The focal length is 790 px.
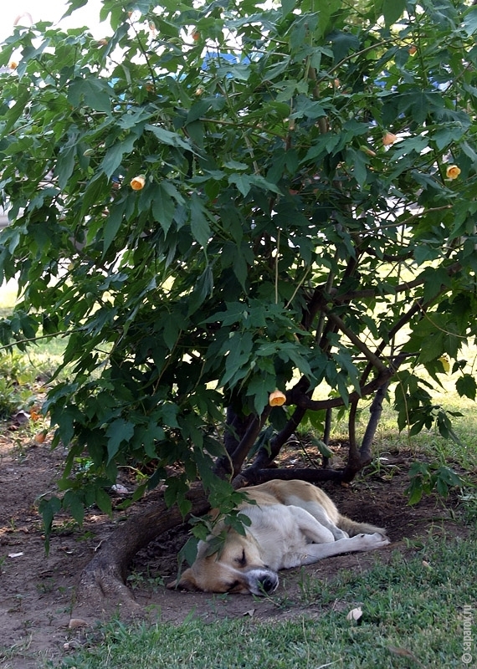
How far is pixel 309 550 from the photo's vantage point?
15.8ft

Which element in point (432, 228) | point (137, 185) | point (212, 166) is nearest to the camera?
point (137, 185)

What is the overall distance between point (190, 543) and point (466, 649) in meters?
1.41

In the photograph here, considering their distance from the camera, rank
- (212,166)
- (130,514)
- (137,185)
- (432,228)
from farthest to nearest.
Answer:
1. (130,514)
2. (432,228)
3. (212,166)
4. (137,185)

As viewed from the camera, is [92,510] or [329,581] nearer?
[329,581]

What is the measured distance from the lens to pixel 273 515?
495 centimetres

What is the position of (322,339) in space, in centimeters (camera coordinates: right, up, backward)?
(49, -3, -457)

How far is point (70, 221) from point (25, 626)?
2.06 metres

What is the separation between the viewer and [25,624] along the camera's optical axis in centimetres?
379

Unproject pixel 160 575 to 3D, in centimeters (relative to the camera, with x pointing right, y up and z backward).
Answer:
(-45, -140, -458)

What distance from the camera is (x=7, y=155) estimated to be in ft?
11.4

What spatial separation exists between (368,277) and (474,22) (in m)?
1.97

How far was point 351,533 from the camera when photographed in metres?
5.10

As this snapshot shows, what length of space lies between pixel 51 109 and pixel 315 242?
139 cm

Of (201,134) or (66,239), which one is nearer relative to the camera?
(201,134)

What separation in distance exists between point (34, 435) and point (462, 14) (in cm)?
505

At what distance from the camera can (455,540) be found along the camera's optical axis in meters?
4.23

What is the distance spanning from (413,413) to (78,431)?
7.08 feet

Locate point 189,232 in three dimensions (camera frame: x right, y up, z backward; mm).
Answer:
(-201, 418, -3242)

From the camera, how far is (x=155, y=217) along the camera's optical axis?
2.73 meters

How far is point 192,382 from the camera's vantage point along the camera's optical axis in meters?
4.00

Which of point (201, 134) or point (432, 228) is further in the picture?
point (432, 228)

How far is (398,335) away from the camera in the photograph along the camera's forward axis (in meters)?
9.65
